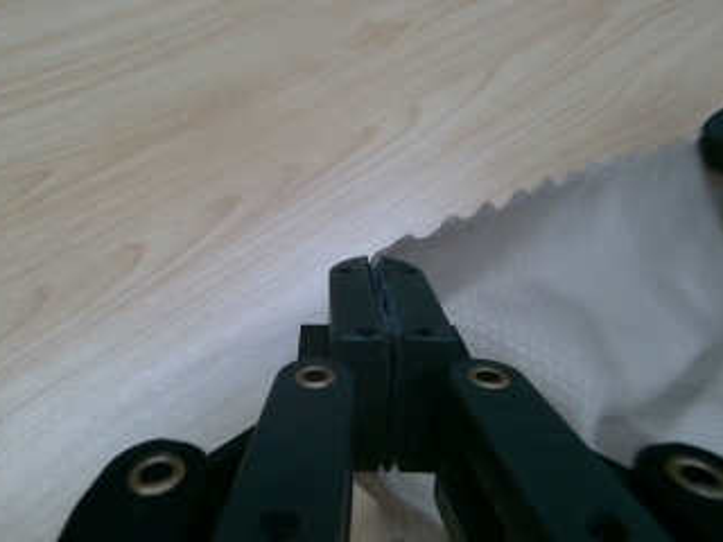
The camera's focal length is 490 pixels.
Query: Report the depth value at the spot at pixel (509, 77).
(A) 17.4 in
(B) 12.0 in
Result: (B)
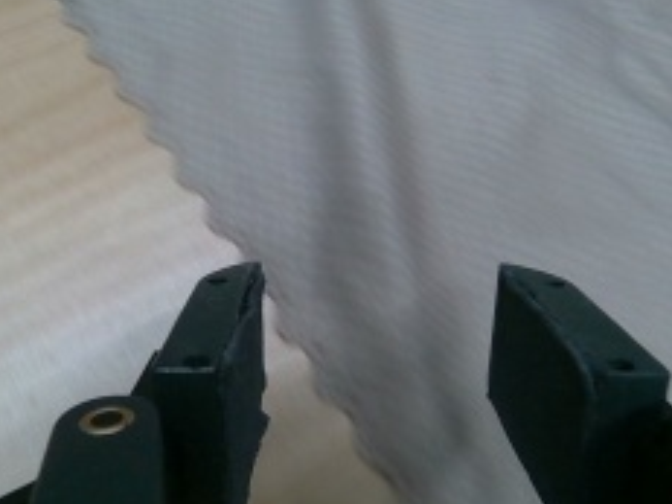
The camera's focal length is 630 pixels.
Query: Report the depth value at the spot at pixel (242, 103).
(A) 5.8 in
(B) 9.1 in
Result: (A)
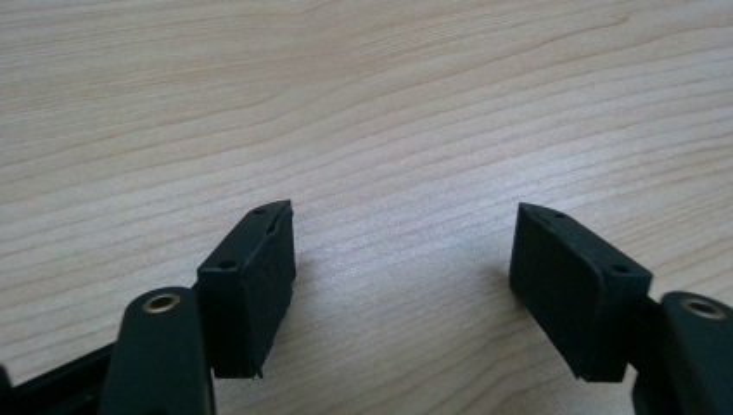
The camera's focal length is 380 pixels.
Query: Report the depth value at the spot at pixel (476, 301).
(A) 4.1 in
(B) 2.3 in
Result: (A)
